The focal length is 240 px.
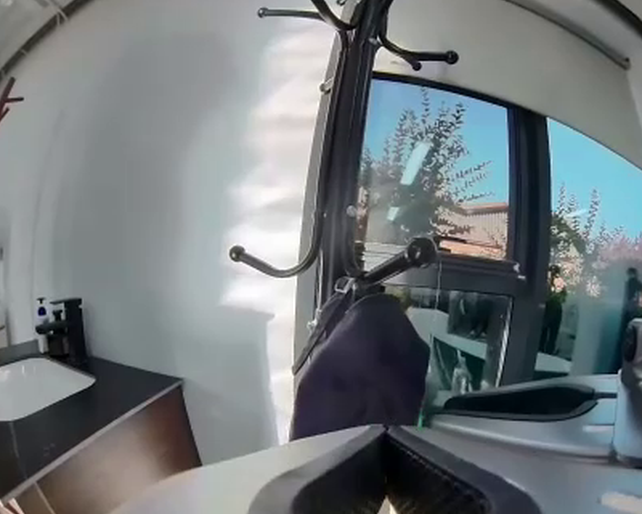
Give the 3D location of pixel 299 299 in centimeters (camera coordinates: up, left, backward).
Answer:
(-8.9, 4.8, -51.8)

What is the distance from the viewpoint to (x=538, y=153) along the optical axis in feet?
2.209

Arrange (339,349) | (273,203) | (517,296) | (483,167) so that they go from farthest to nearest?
(483,167), (517,296), (273,203), (339,349)

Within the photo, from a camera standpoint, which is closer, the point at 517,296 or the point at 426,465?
the point at 426,465

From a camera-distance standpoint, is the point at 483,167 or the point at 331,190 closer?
the point at 331,190

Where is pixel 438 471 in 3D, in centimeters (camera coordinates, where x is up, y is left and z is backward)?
(-6.5, -3.4, -5.0)

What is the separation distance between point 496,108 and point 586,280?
839 mm

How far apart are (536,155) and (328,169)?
0.919 metres

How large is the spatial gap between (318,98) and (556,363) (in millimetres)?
1341

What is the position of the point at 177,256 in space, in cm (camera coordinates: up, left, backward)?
(1.2, 34.3, -57.1)

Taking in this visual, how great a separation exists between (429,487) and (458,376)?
0.989m

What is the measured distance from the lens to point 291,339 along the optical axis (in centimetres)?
51.5

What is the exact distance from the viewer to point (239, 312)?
1.759 feet

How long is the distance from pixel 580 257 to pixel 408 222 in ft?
2.604

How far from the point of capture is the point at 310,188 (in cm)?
53.9

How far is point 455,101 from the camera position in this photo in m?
0.801

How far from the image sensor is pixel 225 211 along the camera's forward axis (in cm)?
56.2

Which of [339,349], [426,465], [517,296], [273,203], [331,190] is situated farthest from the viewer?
[517,296]

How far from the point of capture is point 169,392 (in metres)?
0.492

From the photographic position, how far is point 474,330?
78.6 centimetres

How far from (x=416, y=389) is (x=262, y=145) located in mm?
586

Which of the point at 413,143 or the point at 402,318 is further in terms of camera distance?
the point at 413,143

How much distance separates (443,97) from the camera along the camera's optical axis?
80.8cm
